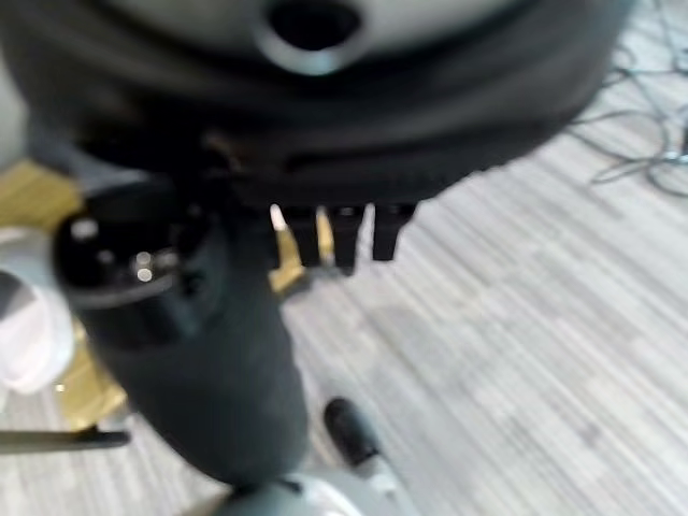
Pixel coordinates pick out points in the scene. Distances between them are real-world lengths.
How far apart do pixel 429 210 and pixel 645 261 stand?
1.294 ft

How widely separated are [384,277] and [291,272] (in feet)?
0.608

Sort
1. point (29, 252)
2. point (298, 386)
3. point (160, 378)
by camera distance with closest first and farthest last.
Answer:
point (160, 378)
point (298, 386)
point (29, 252)

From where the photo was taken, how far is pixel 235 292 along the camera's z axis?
2.82 inches

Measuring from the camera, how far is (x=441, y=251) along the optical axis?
0.646 metres

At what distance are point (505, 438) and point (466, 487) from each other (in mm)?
97

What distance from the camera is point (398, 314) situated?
0.607 meters

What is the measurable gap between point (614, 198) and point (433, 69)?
2.610ft

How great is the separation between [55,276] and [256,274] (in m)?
0.037

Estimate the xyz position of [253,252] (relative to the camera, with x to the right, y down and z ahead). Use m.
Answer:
(-0.022, -0.004, 0.077)

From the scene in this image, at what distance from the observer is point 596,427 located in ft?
1.639

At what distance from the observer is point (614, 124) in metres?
0.701

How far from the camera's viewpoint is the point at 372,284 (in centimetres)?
64.0

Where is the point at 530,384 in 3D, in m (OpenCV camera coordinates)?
(0.305, 0.191, 0.534)

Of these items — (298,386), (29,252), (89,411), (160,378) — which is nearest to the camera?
(160,378)

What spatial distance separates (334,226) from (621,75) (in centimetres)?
100.1

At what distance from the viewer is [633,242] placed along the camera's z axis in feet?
1.968

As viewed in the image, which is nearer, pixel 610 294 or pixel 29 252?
pixel 29 252

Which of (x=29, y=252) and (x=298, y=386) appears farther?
(x=29, y=252)

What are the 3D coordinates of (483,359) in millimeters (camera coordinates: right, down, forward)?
(237, 157, 557)

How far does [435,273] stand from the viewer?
62.8 cm

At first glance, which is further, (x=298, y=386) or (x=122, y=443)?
(x=122, y=443)

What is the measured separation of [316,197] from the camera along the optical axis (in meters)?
0.068
